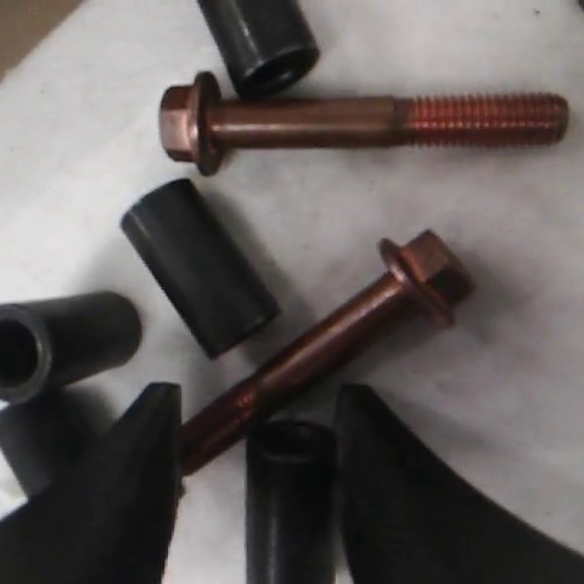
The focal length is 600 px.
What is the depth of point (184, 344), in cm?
12.7
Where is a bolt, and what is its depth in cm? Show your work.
Location: (324, 342)
Edges: (211, 401), (456, 256)
Size in the image = √((456 - 211)² + (401 - 256)²) = 285 px
Actual size ≈ 5.6 cm
Depth = focal length × actual size / size in the image = 600 × 5.6 / 285 = 11.8 cm
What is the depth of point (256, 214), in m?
0.12
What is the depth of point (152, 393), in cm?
10.8
